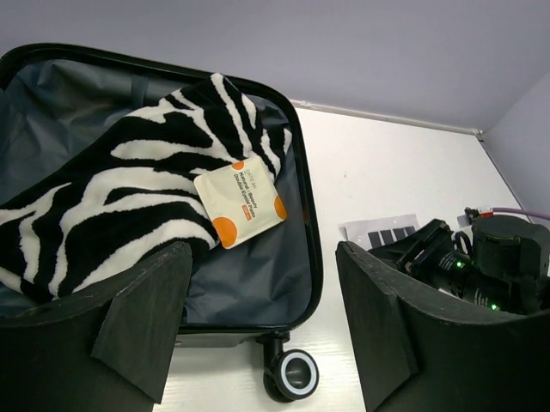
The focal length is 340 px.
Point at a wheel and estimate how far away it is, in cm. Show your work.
Pixel: (296, 372)
Edges: (273, 374), (318, 374)
Apparent span = 318 - 273 = 45 px
Real span ≈ 5.3 cm
Depth = focal length * real span / apparent span = 340 * 5.3 / 45 = 40.0 cm
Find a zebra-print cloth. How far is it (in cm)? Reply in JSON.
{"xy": [123, 199], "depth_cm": 37.6}
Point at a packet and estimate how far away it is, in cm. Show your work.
Pixel: (241, 201)
Edges: (225, 167), (257, 233)
Apparent span = sqrt((257 - 225)^2 + (233 - 167)^2) = 73 px
Real span ≈ 9.7 cm
Depth = focal length * real span / apparent span = 340 * 9.7 / 73 = 45.2 cm
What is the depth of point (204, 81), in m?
0.50
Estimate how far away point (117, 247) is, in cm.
34.6
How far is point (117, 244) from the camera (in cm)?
34.8
